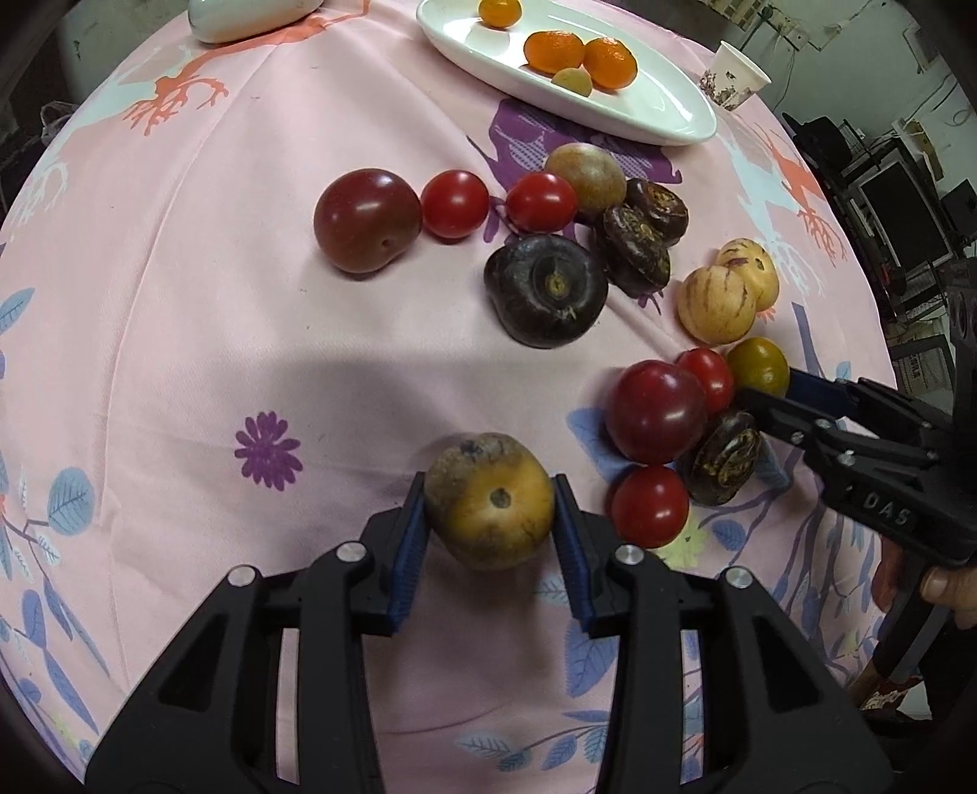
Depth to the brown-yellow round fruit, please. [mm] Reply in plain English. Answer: About 100 millimetres from the camera.
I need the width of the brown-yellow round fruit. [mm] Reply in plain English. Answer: 37 millimetres, roughly.
